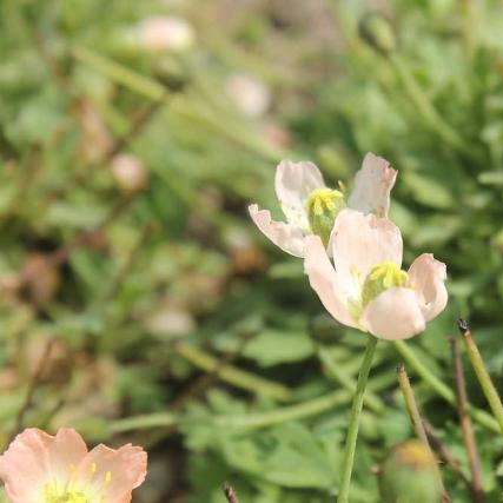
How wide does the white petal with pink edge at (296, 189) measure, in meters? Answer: That'd be about 0.016 m.
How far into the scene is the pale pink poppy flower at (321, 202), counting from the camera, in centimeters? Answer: It's about 33.9 cm away.
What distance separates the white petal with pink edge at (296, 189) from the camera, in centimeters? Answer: About 35.3 cm.
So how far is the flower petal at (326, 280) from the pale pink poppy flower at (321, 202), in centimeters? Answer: 3.2 cm or so.
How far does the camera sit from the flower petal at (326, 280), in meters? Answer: About 0.313 m.
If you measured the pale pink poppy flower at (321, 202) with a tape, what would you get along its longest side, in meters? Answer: That's around 0.037 m.
